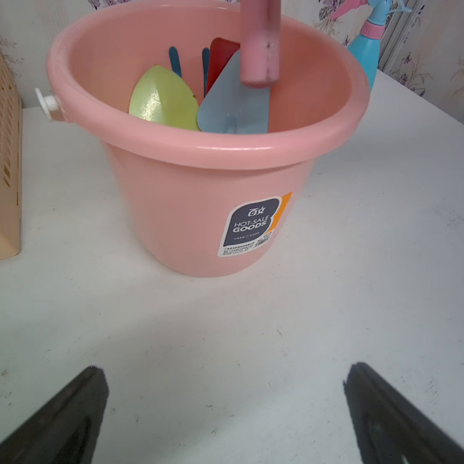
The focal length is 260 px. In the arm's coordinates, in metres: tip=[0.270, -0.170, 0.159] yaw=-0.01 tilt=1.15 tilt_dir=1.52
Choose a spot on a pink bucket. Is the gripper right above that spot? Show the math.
Pink bucket: pixel (210, 189)
Spot straight below the gripper: (209, 419)
Gap right in the picture: about -0.010 m
Gap up in the picture: about 0.096 m
Picture right, in the arm's axes = (cos(yaw), sin(yaw)) = (cos(-0.01), sin(-0.01)) = (1.000, -0.010)
Picture up, in the arm's axes = (-sin(yaw), cos(yaw)) = (0.010, 1.000)
Move = gap right * picture right + gap up * picture up = -0.010 * (1.000, -0.010) + 0.096 * (0.010, 1.000) = (-0.009, 0.096) m
Goal = tip + move = (0.270, -0.170) + (-0.009, 0.096) = (0.261, -0.074) m
Distance to move = sqrt((-0.009)^2 + 0.096^2) = 0.096 m
Lined up (within 0.02 m)? 0.096 >= 0.02, so no
